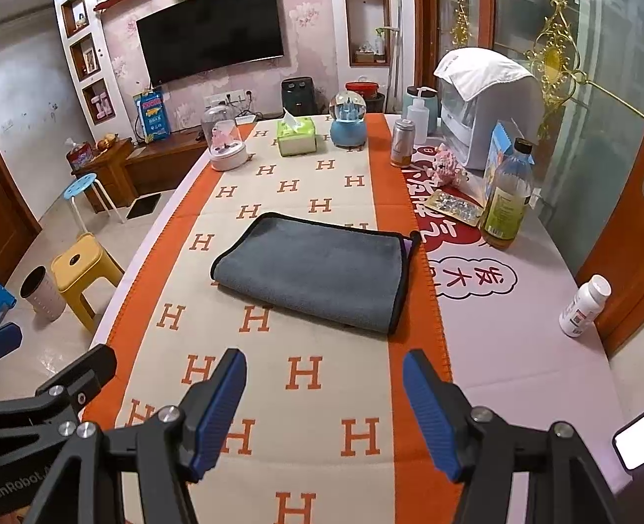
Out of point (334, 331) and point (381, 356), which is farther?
point (334, 331)

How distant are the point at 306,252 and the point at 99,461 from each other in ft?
1.49

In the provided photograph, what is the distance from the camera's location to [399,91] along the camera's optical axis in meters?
1.79

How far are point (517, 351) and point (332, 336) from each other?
26.7cm

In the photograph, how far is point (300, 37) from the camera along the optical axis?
170.7 centimetres

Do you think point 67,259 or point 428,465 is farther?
point 67,259

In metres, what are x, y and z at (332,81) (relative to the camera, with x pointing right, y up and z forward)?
(0.071, 1.311, 1.935)

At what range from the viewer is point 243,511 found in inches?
9.61

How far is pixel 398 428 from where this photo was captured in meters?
0.30

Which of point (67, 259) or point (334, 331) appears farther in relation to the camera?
point (67, 259)

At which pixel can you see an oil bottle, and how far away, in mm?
[507,198], 419 mm

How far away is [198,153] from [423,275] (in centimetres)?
202.1

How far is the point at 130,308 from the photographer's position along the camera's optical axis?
46.0 cm

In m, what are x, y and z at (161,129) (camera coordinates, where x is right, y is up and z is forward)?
(-1.333, 1.110, 2.108)

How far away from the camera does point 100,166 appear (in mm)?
1867

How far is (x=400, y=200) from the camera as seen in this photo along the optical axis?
599mm

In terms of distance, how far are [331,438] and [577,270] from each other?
1.953ft

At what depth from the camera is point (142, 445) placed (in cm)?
5.9
